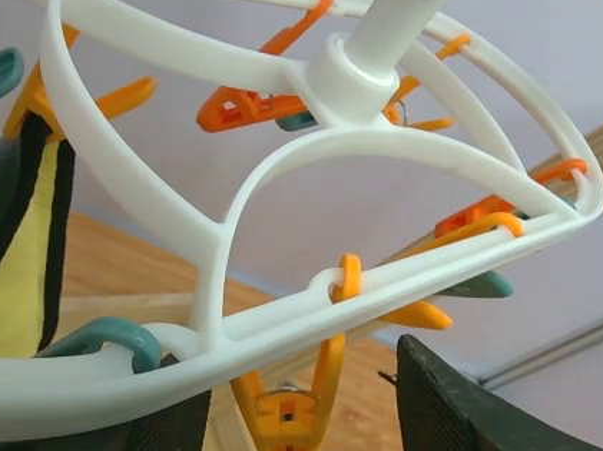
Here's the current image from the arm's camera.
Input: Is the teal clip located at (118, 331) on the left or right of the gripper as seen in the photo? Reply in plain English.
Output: Aligning the TCP with the teal clip located at (118, 331) requires a shift to the left.
